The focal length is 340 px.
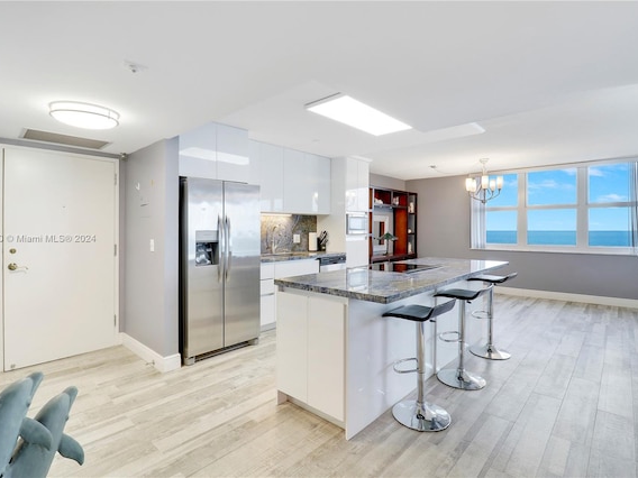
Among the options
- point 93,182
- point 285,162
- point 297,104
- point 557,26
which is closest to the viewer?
point 557,26

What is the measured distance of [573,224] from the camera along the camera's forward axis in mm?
6189

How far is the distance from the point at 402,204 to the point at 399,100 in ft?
17.6

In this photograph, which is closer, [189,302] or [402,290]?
[402,290]

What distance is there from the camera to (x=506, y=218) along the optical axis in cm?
688

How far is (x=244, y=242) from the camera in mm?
3696

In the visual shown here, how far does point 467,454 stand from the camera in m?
2.02

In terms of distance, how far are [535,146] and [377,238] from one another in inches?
118

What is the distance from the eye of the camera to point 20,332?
10.5 feet

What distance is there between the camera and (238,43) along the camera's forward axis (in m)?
1.61

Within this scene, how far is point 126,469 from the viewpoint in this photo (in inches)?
72.8

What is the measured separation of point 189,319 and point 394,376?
1982mm

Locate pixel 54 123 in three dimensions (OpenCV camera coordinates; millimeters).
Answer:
(-2167, -943, 2714)

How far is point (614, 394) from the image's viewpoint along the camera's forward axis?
9.06 feet

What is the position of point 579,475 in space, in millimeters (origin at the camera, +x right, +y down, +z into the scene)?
(1404, 1278, 1861)

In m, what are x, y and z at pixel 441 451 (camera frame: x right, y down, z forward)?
(0.73, 1.27, 2.04)

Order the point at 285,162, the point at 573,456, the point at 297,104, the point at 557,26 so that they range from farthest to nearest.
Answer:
the point at 285,162 > the point at 297,104 > the point at 573,456 > the point at 557,26

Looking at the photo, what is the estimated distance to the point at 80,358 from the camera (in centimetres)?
345

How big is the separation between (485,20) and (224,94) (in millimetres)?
1539

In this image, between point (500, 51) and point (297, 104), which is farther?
point (297, 104)

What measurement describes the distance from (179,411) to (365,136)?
3.28 meters

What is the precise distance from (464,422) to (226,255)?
8.30 ft

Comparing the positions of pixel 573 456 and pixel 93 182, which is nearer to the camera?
pixel 573 456
